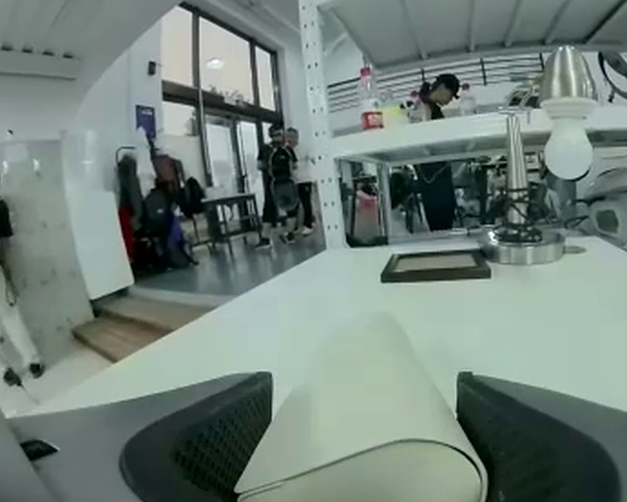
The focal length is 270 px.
For this image, determine the depth of the surface at x=573, y=424. Answer in m. Just the number.
0.04

camera to the surface at x=234, y=40 distance pls
Answer in m. Just the number.
4.55

The surface at x=158, y=236 — depth? Answer in m. Just the number.
3.06

is the camera less than 0.1 meters away from the surface at x=553, y=296
True or false?
false

Give the depth of the surface at x=613, y=254 relative to the camera. Answer in m. Just the number.
0.26

